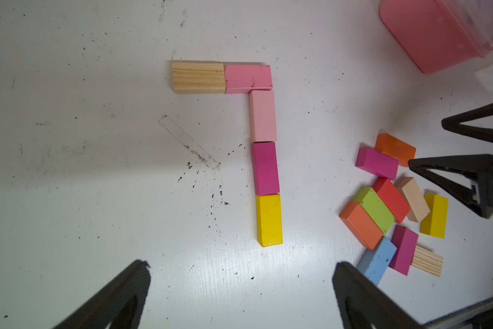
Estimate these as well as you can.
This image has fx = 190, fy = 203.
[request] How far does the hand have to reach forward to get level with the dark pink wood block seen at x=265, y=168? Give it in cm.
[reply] 14.7 cm
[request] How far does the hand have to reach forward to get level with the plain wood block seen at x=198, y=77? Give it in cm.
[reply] 17.9 cm
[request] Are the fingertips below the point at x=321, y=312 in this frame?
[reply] no
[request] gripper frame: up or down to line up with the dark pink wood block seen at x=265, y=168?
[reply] down
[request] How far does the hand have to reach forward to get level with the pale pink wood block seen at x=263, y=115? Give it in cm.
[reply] 17.6 cm
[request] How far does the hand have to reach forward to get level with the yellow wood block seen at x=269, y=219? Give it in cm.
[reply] 11.8 cm
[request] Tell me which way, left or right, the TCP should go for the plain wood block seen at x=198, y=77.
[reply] left
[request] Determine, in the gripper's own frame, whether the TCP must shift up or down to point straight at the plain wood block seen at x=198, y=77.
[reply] up
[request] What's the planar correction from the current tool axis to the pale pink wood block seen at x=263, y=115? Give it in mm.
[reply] right by 27 mm, up by 27 mm
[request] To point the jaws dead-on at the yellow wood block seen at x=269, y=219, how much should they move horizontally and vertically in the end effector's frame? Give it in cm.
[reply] right by 3.4 cm, down by 7.8 cm
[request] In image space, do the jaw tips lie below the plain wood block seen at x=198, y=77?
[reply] yes
